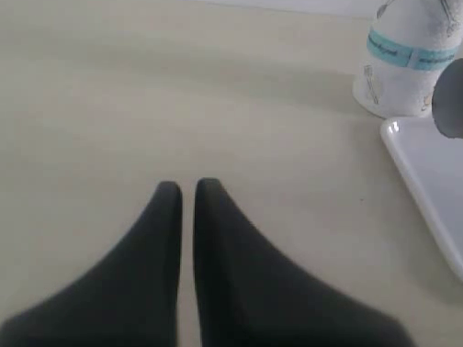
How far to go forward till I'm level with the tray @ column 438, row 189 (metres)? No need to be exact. 0.21 m
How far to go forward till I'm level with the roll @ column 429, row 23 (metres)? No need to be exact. 0.29 m
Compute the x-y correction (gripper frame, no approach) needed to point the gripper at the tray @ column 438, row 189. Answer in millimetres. right 192 mm and down 108 mm
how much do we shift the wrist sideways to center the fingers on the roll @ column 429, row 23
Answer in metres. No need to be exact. right 0.20 m
